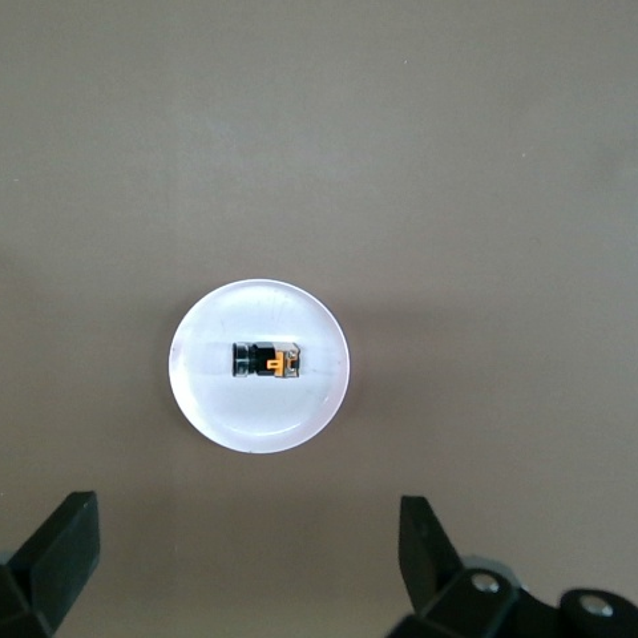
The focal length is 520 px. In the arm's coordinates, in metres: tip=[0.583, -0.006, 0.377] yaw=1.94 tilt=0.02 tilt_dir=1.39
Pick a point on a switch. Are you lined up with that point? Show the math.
Switch: pixel (267, 360)
Spot straight below the gripper: (268, 334)
Offset right in the picture ≈ -0.002 m
Offset up in the picture ≈ -0.028 m
Picture right, in the arm's axes = (cos(yaw), sin(yaw)) = (cos(1.94), sin(1.94)) = (-0.361, 0.933)
Picture up, in the arm's axes = (-sin(yaw), cos(yaw)) = (-0.933, -0.361)
Move = offset right · picture right + offset up · picture up = -0.002 · (-0.361, 0.933) + (-0.028) · (-0.933, -0.361) = (0.027, 0.008) m
Goal = tip + move = (0.583, -0.006) + (0.027, 0.008) = (0.610, 0.002) m
Distance to move = √(0.027² + 0.008²) = 0.028 m
Lined up (within 0.02 m)? 0.028 ≥ 0.02, so no
